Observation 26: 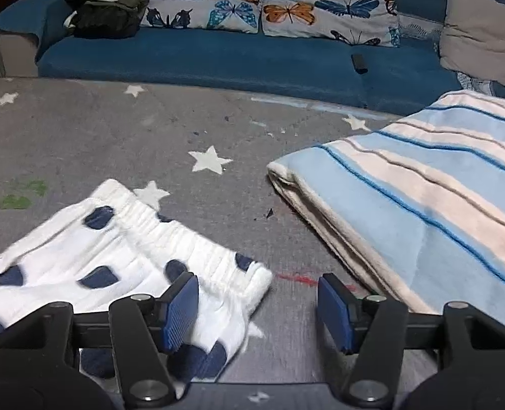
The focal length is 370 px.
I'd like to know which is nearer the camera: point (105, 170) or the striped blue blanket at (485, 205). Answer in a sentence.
The striped blue blanket at (485, 205) is the nearer one.
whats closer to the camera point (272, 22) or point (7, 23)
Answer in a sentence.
Point (7, 23) is closest.
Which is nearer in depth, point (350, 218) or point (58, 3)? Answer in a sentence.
The nearer one is point (350, 218).
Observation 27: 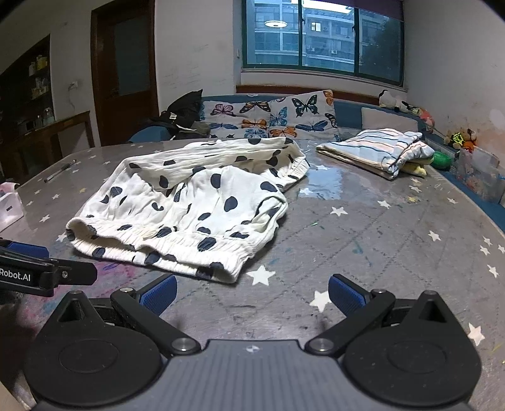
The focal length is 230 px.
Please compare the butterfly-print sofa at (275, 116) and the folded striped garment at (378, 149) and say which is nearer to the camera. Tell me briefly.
The folded striped garment, it seems.
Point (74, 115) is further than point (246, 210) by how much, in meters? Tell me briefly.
Just about 1.619 m.
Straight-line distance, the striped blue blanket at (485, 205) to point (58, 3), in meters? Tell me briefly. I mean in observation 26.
About 1.465 m, straight-line.
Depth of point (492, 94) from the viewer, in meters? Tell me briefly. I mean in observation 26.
Looks like 1.227 m.
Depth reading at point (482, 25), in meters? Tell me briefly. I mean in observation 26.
Around 1.317 m.
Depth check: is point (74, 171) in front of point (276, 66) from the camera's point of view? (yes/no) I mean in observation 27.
yes
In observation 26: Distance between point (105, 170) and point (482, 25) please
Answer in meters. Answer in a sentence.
I'd say 1.755 m.
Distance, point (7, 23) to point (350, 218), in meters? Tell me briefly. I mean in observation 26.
Around 1.384 m, point to point.
